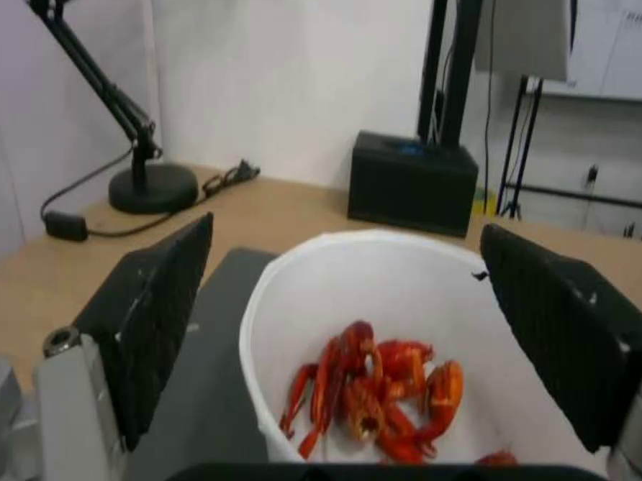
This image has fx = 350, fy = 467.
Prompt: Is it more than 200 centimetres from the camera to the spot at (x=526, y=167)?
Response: Yes

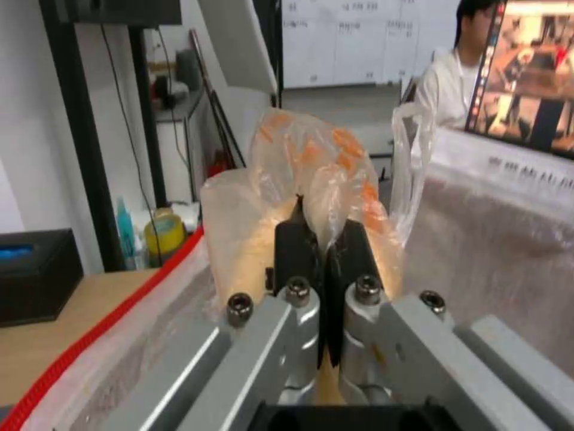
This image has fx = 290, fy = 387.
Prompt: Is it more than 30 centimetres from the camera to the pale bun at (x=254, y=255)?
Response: No

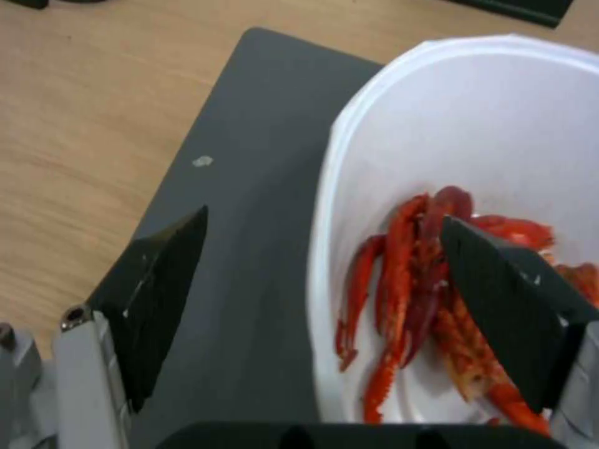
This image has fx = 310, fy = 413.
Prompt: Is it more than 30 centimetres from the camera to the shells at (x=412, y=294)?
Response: No

